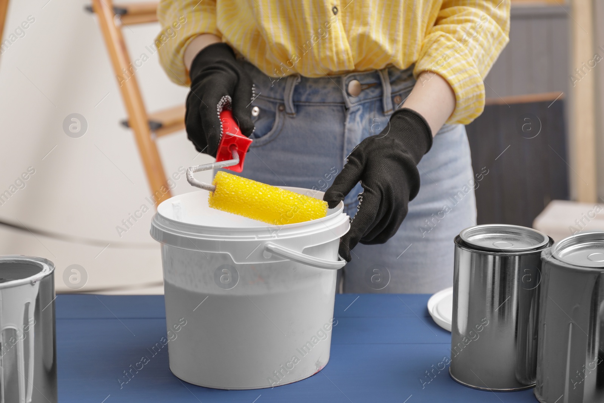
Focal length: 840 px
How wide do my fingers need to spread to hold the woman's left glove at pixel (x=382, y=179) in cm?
9.1 cm.
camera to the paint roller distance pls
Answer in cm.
94.4 cm.
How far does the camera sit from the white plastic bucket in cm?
85.7 cm.
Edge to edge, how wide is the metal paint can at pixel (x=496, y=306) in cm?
8.5 cm.
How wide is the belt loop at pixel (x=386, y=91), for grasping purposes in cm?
1.4 cm.
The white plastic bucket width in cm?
23.2 cm.
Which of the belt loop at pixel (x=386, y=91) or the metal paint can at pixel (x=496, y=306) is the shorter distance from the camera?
The metal paint can.
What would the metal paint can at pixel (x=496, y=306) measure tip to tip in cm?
16.9 cm.
